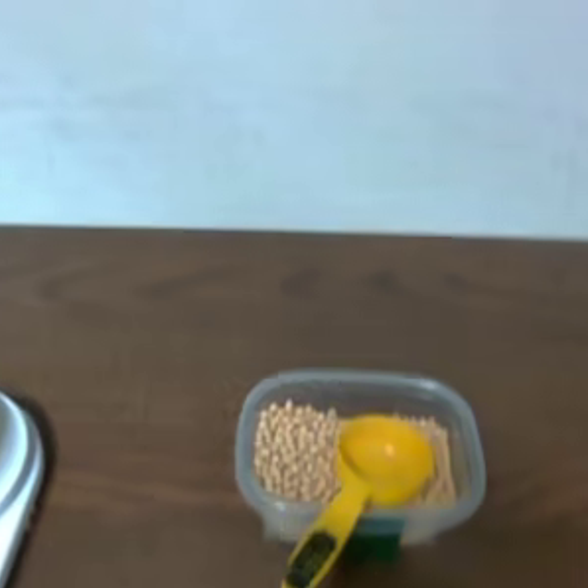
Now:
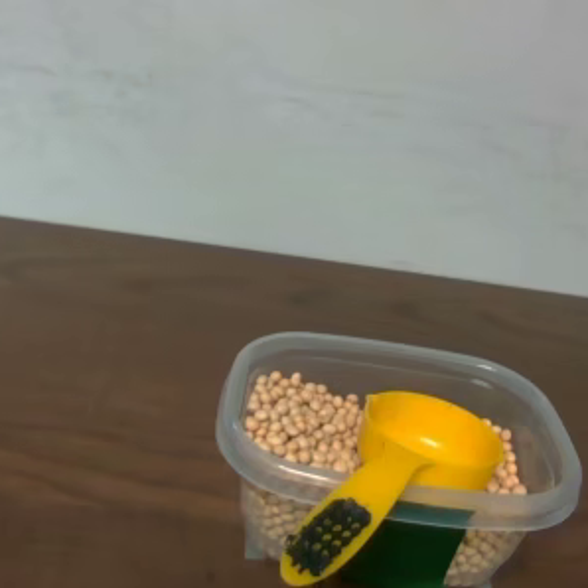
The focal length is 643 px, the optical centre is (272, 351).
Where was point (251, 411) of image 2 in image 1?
[257, 449]
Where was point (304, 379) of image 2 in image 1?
[295, 404]
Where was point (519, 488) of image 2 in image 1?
[445, 490]
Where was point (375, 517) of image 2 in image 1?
[340, 541]
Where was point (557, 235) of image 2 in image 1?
[516, 190]
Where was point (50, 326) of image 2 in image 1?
[94, 348]
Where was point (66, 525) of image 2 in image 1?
[141, 529]
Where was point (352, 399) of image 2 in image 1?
[331, 414]
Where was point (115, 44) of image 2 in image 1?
[101, 77]
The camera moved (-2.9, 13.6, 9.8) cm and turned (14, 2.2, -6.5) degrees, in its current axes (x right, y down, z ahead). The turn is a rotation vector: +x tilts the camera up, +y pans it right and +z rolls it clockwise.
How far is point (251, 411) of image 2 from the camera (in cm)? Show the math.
Match in image 1: (257, 449)
Lens distortion: small
Without the rotation = (257, 449) rotated by (-14, -2.2, 6.5) degrees = (209, 616)
Disparity in y = 616 - 411 = 205 px
Pixels from centre = 616 - 351 = 265 px
Depth = (focal length * move down - pixels from centre * move ahead) / disparity = (643 * 13.6 - 265 * 9.8) / 205 = (8744.8 - 2597) / 205 = 6147.8 / 205 = 30.0 cm
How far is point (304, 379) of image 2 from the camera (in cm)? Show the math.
Match in image 1: (295, 404)
Lens distortion: small
Without the rotation = (295, 404) rotated by (-14, -2.2, 6.5) degrees = (255, 569)
Disparity in y = 569 - 379 = 190 px
Pixels from centre = 569 - 351 = 218 px
Depth = (focal length * move down - pixels from centre * move ahead) / disparity = (643 * 13.6 - 218 * 9.8) / 190 = (8744.8 - 2136.4) / 190 = 6608.4 / 190 = 34.8 cm
